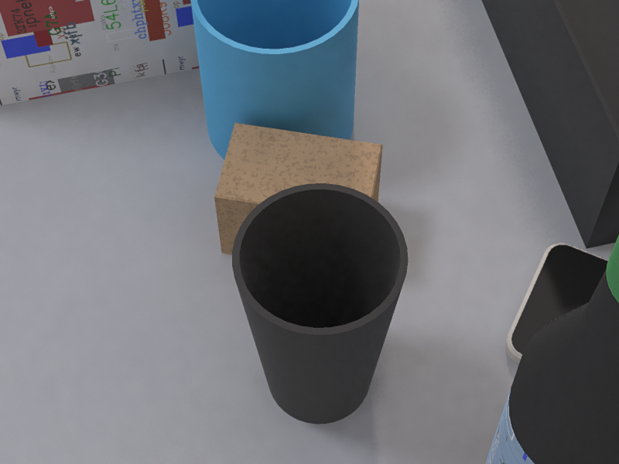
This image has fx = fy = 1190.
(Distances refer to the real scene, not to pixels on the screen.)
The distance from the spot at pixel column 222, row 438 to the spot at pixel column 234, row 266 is 0.116 m.
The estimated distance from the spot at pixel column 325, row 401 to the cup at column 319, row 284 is 0.054 m.
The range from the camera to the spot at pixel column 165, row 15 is 0.626 m.
